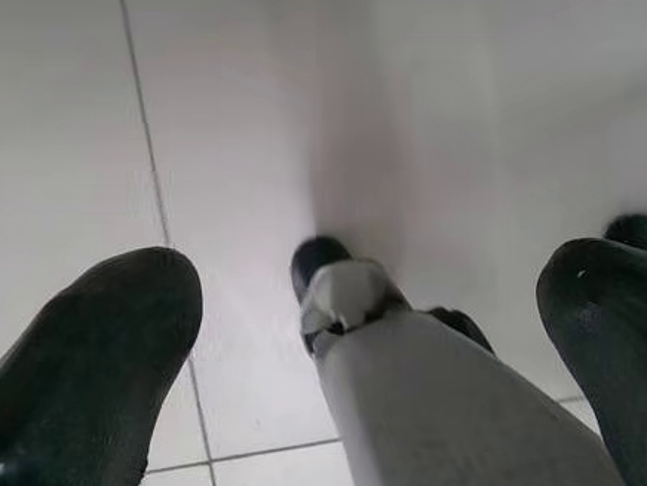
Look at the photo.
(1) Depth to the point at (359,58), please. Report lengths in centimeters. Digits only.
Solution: 63.2
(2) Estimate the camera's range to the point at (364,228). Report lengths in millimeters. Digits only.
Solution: 645
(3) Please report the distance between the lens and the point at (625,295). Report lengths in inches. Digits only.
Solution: 3.1
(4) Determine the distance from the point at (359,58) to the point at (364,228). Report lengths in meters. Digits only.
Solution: 0.178
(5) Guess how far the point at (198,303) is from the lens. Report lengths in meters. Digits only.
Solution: 0.104
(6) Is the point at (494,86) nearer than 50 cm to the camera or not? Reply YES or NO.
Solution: NO
